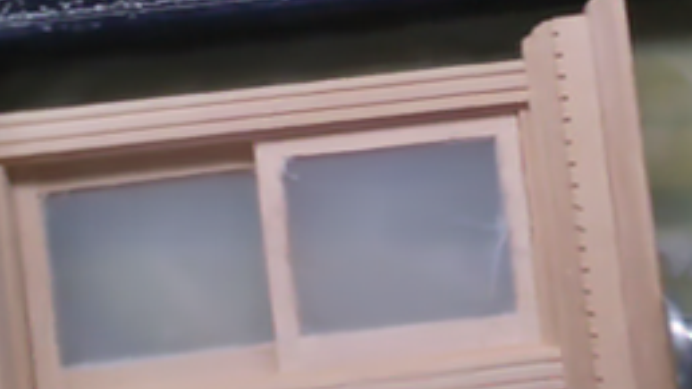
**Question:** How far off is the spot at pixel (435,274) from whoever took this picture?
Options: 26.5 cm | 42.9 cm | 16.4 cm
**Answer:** 26.5 cm

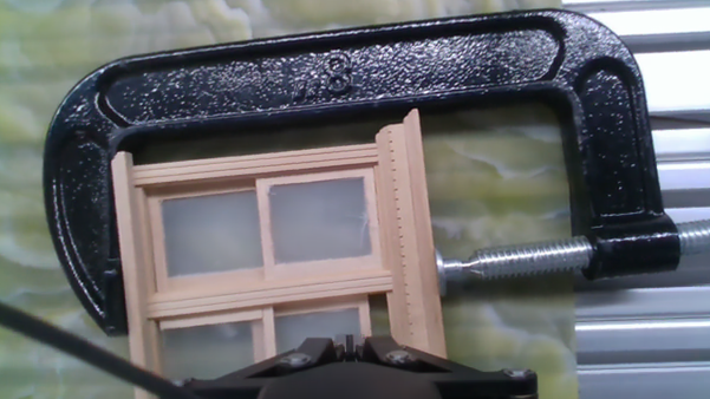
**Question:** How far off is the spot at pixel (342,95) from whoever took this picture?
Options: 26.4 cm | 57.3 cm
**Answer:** 26.4 cm

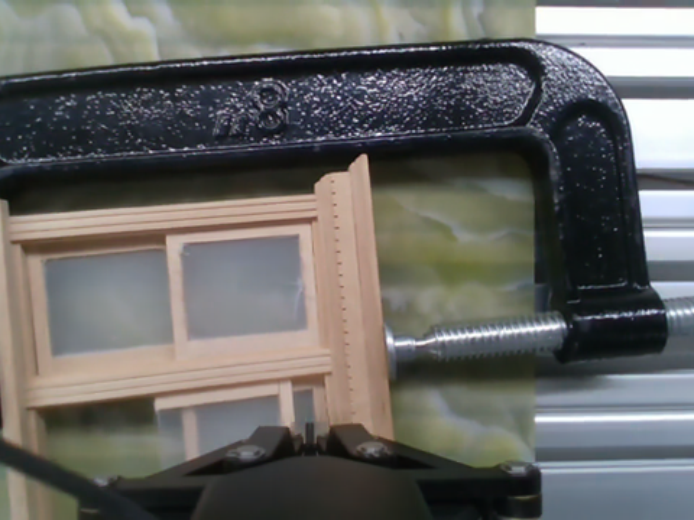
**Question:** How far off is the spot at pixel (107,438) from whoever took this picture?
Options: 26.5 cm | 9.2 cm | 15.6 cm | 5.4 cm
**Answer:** 26.5 cm

